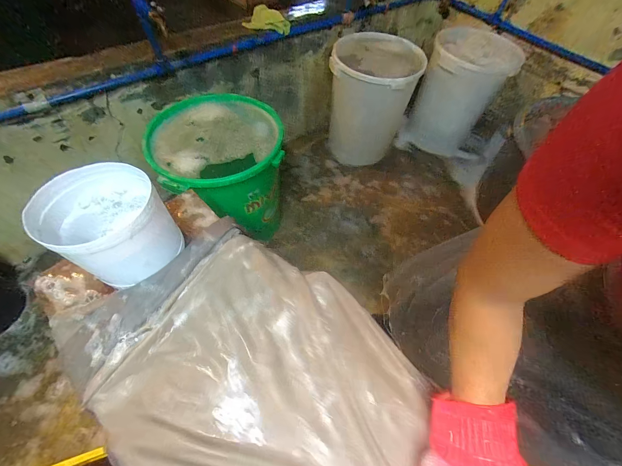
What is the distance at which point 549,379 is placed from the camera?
44.3 centimetres

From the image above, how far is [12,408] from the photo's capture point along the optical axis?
86.7 centimetres

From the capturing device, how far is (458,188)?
4.981ft

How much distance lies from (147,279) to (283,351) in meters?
0.259

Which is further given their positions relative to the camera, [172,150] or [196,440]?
[172,150]

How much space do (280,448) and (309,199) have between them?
1.161 meters

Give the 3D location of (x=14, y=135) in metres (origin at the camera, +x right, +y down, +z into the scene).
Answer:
(-0.959, -0.316, 0.847)

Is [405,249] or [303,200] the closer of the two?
[405,249]

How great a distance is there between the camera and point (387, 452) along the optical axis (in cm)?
37.1

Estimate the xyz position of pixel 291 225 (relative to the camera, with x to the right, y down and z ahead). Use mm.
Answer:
(-97, -38, 1284)

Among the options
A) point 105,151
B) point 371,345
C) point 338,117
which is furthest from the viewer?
point 338,117

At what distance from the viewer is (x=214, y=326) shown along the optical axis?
1.435 feet

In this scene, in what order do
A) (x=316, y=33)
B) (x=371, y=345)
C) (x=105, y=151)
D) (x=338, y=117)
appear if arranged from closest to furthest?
(x=371, y=345) → (x=105, y=151) → (x=316, y=33) → (x=338, y=117)

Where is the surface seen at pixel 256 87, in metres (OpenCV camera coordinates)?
(-0.269, -0.721, 1.290)

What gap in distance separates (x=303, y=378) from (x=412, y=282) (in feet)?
1.552

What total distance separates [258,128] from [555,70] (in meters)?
1.596

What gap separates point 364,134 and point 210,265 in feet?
4.571

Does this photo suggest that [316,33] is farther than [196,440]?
Yes

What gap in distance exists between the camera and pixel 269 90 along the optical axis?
1.349 meters

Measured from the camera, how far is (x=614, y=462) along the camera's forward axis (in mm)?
392

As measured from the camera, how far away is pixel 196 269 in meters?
0.475

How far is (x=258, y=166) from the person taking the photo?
0.811 meters

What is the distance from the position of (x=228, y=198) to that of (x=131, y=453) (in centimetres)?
66.5
